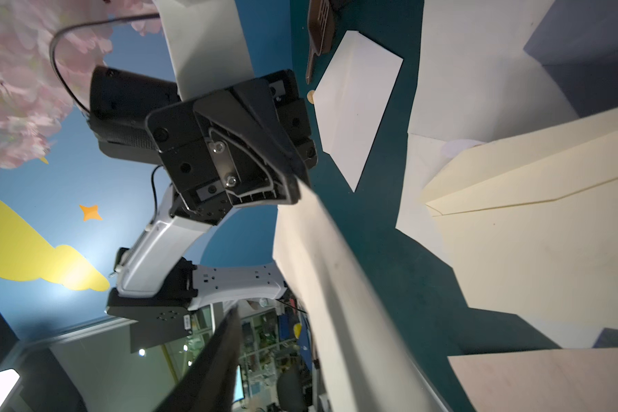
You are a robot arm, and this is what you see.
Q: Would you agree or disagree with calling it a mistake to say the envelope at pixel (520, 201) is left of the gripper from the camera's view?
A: agree
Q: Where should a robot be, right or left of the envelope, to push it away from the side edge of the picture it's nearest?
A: right
